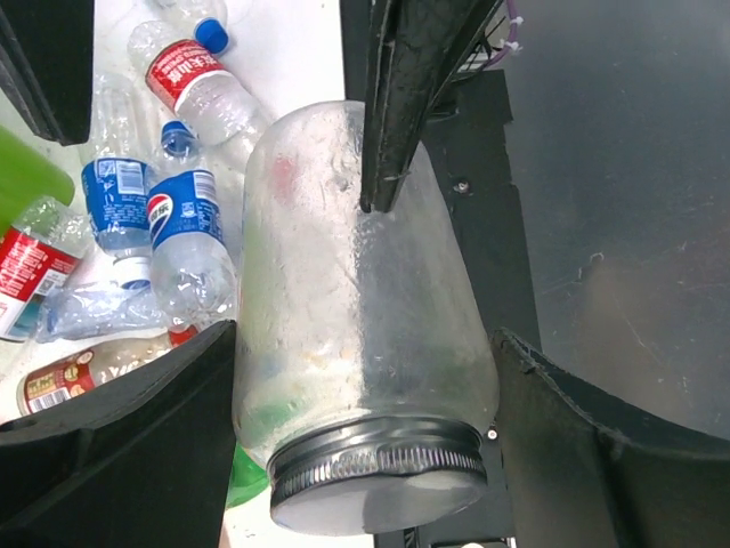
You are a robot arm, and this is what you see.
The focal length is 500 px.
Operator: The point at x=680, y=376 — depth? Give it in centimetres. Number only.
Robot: 45.0
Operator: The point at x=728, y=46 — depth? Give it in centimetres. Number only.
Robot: 52.9
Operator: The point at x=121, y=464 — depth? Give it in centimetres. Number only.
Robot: 7.8
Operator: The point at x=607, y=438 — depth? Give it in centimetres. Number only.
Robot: 6.7
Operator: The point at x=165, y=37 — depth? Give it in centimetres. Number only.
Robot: 55.0
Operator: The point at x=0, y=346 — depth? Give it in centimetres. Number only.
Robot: 45.0
